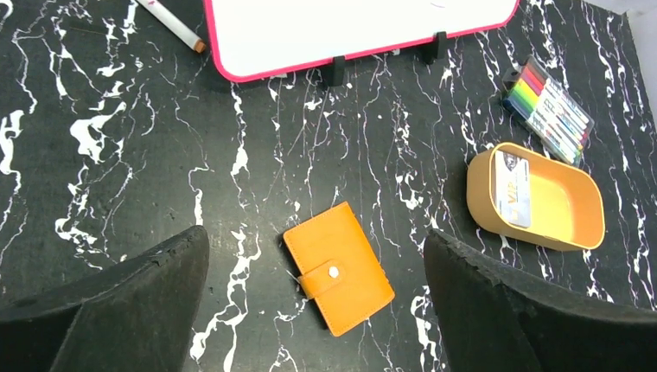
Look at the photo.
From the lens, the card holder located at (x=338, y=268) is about three hundred thirty-eight millimetres away.
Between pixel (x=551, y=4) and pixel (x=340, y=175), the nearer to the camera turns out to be pixel (x=340, y=175).
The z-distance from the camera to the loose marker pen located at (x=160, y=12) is three hundred forty-three millimetres.
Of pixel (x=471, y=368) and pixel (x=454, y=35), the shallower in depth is pixel (x=471, y=368).
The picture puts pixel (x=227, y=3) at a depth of three hundred one millimetres.
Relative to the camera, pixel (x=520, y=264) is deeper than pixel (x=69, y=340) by three hundred ninety-two millimetres.
